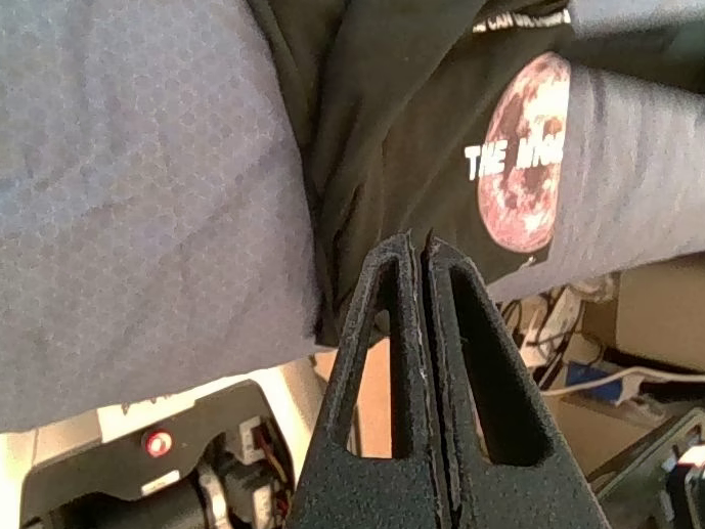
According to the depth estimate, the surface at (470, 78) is 363 millimetres from the camera.
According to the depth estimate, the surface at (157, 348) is 313 millimetres from the camera.
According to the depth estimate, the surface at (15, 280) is 254 millimetres from the camera.
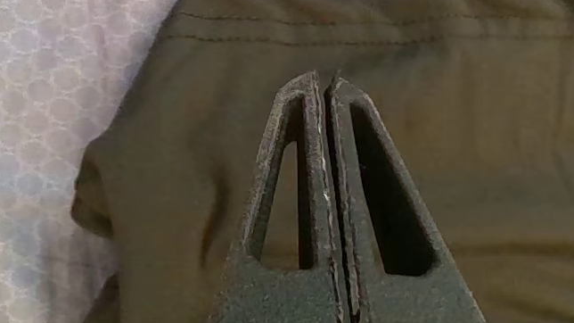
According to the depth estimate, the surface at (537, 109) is 221 millimetres from the camera.
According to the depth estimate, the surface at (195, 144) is 180 millimetres from the camera.
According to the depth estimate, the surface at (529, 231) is 220 millimetres from the camera.
